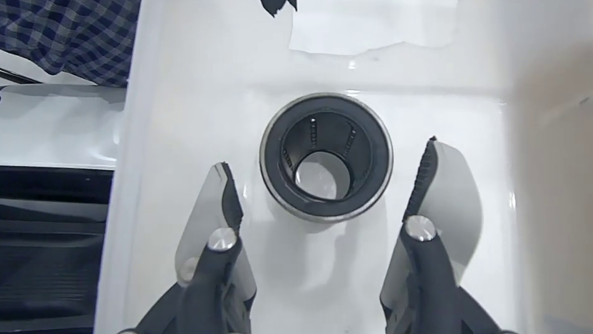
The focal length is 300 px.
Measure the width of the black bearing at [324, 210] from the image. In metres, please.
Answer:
My estimate is 0.051 metres.
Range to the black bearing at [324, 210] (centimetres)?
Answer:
About 11.1 centimetres from the camera.
